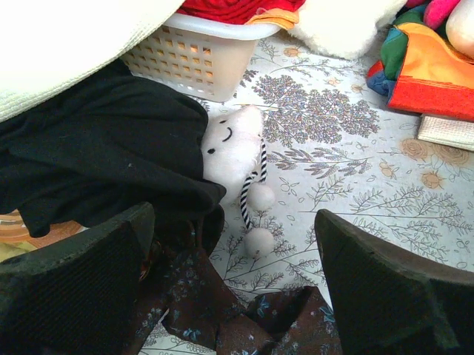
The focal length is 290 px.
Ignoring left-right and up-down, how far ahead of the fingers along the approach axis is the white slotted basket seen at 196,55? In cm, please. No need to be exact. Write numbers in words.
Seventeen centimetres.
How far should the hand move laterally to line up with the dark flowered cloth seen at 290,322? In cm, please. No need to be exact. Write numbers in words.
Four centimetres to the right.
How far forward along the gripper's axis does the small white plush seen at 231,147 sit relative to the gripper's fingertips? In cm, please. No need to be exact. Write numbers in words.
Nine centimetres.
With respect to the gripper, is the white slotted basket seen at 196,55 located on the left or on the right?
Left.
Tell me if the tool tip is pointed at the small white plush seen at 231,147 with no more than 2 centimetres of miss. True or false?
False.
